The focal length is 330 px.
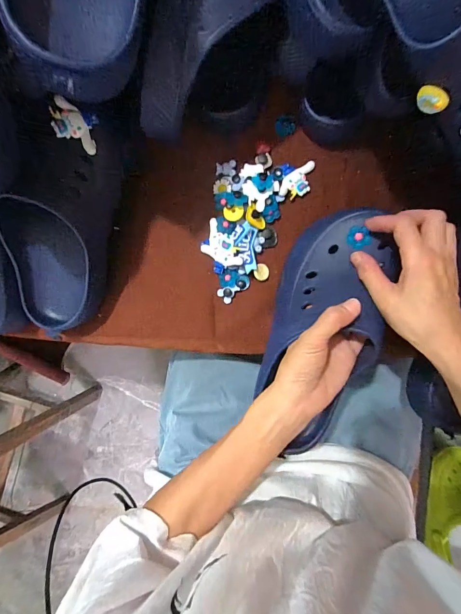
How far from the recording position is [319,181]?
42.1 cm

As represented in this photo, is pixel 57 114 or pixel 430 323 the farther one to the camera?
pixel 57 114

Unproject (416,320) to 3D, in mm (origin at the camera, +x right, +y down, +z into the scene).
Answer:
(163, 12, 291)

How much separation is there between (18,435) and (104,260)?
2.131ft

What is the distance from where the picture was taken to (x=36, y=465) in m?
1.087

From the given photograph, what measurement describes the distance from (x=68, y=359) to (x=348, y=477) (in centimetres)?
92.2

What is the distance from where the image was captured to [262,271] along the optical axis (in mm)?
406

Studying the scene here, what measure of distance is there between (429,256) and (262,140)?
0.251 meters

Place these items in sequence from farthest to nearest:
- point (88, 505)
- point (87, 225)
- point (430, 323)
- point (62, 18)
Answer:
point (88, 505)
point (87, 225)
point (430, 323)
point (62, 18)

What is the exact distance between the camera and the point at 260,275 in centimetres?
40.6

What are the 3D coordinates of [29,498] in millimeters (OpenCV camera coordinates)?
(-685, 651, 1132)

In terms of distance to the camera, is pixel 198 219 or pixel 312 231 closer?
pixel 312 231

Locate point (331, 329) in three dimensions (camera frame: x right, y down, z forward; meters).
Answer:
(0.089, 0.020, 0.293)

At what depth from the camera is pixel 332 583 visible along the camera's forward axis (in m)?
0.264

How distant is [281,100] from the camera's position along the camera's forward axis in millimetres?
399

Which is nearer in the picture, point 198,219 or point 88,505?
point 198,219

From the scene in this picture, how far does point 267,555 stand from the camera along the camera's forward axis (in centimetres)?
29.1

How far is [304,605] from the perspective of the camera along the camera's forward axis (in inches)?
9.10

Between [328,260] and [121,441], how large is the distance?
100.6 centimetres

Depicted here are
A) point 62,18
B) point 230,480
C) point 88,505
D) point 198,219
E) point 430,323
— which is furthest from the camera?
point 88,505

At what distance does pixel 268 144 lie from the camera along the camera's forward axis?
425mm

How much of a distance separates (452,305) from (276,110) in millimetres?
299

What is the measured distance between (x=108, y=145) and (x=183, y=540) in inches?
15.93
